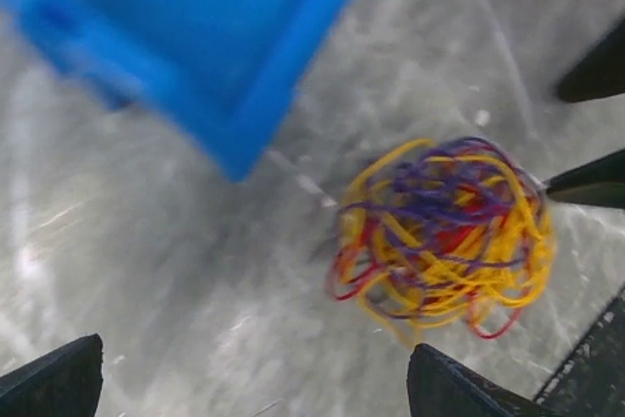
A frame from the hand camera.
Projected onto the approach axis, the distance from the fingertips to the blue bin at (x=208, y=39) comes to 0.160 m.
The off-center distance of the blue bin from the gripper centerline is 0.026 m left.
